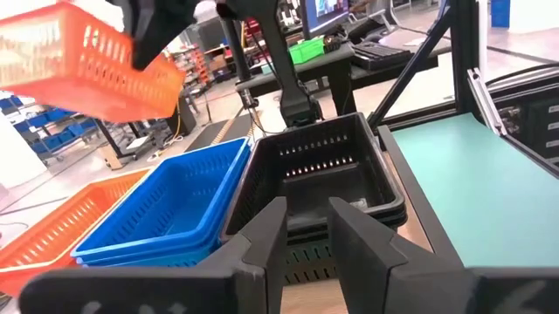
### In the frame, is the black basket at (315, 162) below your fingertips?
No

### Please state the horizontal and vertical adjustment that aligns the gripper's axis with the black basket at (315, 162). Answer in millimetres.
Right: 29 millimetres; down: 62 millimetres

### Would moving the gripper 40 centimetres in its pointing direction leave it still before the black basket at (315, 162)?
No

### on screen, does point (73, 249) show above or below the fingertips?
Below

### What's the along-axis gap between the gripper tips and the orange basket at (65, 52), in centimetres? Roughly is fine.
12 centimetres

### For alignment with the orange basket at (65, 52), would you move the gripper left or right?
Left

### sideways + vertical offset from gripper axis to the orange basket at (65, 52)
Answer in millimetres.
Left: 169 millimetres; up: 59 millimetres

